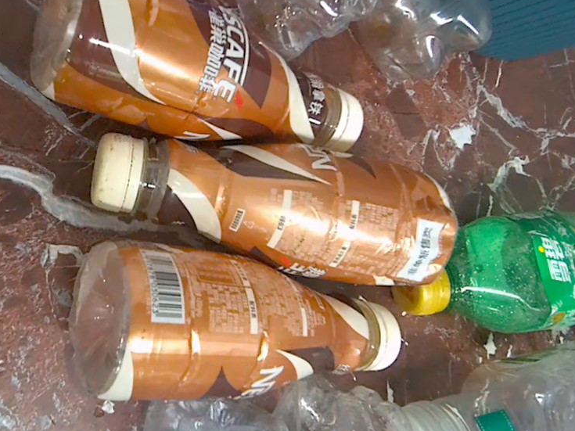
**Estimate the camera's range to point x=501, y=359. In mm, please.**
~386 millimeters

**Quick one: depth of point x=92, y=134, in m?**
~0.236 meters

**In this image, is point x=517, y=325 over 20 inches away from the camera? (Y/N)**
N

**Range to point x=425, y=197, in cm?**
~26.7 centimeters

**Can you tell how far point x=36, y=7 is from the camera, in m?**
~0.221 meters

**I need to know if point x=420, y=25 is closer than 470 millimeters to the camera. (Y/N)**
Y

